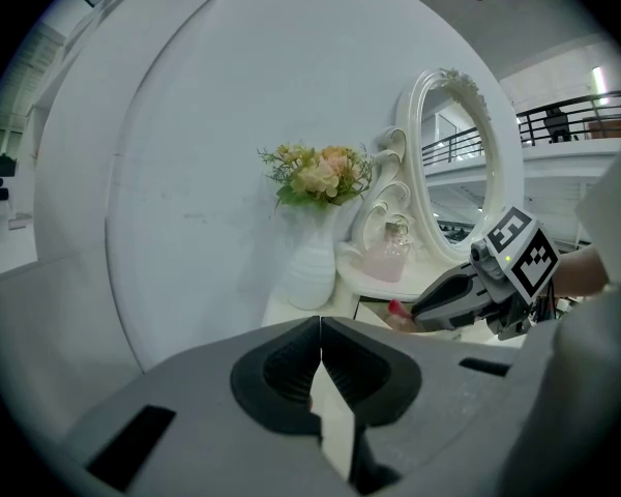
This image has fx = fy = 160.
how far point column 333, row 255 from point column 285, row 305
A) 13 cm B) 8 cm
A
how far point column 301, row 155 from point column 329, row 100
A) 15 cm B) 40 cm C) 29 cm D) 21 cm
D
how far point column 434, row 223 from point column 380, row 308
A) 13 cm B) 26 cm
B
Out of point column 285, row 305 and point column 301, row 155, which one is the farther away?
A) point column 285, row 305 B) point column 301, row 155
A
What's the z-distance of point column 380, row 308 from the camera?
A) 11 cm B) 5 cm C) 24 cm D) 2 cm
C
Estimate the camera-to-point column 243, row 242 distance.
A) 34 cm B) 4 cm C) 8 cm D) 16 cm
A
